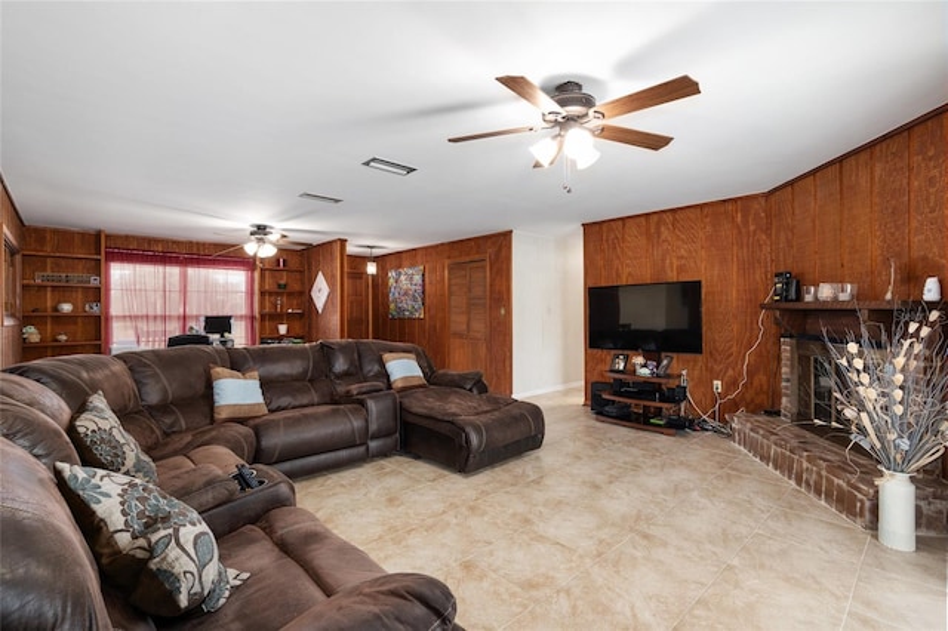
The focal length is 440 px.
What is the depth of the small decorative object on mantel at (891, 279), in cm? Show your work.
Opposite edges: (892, 259), (888, 300)
Actual span ≈ 28.4 cm
Span in pixels = sqrt((892 - 888)^2 + (300 - 259)^2) = 41 px
Distance from the camera = focal length * actual span / span in pixels = 440 * 28.4 / 41 = 304.8 cm
